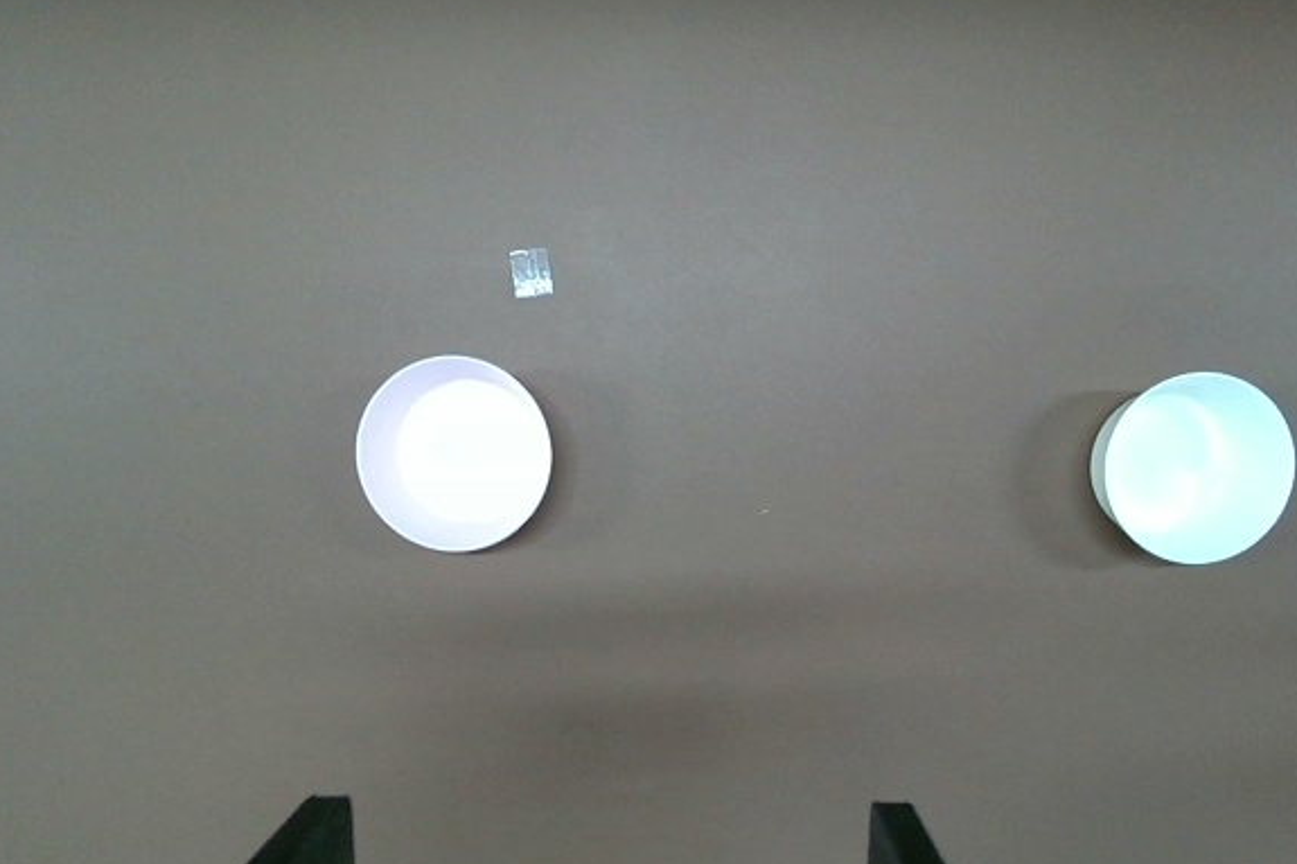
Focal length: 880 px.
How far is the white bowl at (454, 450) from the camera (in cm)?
55.3
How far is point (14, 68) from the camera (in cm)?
54.7
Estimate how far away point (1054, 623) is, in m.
0.589
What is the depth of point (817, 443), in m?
0.575
